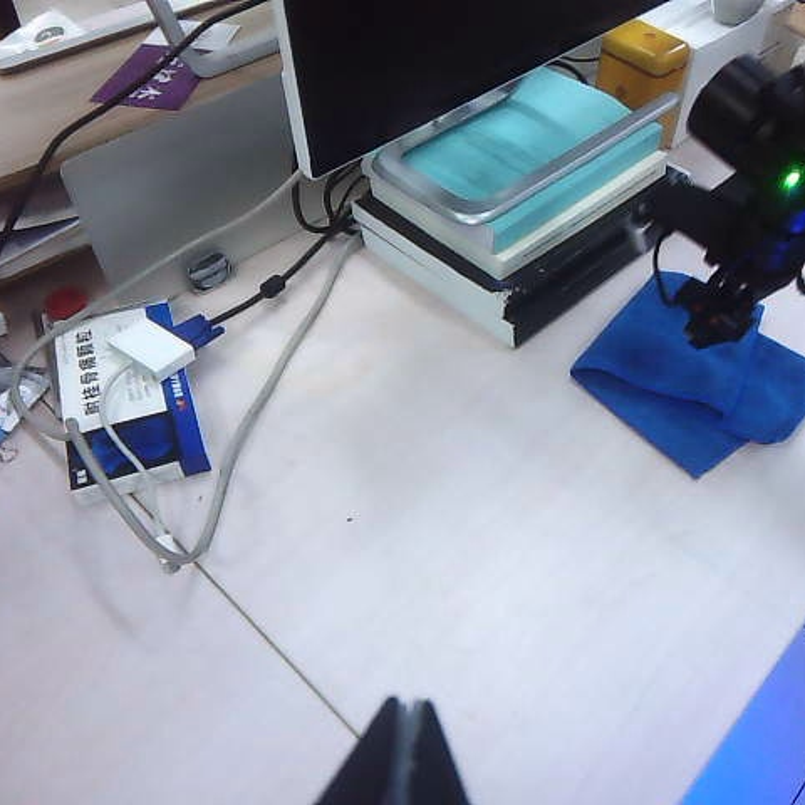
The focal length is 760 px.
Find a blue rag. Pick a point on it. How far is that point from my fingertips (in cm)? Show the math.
Where the fingertips would meet: at (407, 709), depth ≈ 9.5 cm
Blue rag: at (696, 403), depth ≈ 66.0 cm
Forward = object depth - fingertip depth = 66.0 - 9.5 = 56.5 cm
Right of the fingertips ≈ 19.5 cm
Down from the fingertips ≈ -3.9 cm
Total distance = sqrt(forward^2 + right^2 + down^2) = sqrt(56.5^2 + 19.5^2 + (-3.9)^2) = 59.9 cm
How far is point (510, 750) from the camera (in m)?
0.473
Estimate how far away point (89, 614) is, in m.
0.525
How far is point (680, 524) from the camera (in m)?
0.585
